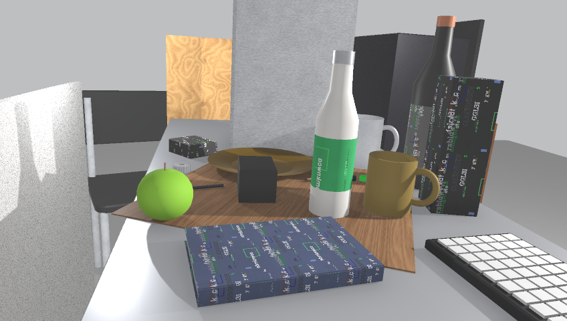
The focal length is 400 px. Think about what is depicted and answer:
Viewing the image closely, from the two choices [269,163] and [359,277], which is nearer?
[359,277]

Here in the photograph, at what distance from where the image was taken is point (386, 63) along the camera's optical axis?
6.611 feet

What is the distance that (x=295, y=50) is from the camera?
2.793 feet

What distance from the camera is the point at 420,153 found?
2.309 ft

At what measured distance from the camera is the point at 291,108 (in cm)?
88.3

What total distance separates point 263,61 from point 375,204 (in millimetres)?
424

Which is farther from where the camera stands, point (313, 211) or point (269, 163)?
point (269, 163)

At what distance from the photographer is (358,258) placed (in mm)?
418

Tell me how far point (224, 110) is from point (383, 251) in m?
0.947

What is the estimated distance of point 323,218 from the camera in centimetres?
51.6

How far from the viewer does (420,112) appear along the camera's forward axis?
691 mm

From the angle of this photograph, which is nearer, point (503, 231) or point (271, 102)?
point (503, 231)

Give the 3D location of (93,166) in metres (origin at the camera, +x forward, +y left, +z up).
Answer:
(1.791, 0.862, -0.026)

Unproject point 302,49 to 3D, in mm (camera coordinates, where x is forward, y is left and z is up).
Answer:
(852, -41, 239)

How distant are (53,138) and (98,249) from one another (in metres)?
1.066

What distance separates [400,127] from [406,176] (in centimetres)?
153.3

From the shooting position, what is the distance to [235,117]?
0.881 m

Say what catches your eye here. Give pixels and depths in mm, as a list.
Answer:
- plate [279, 156]: 858 mm
- mug [394, 184]: 571 mm
- box [460, 142]: 582 mm
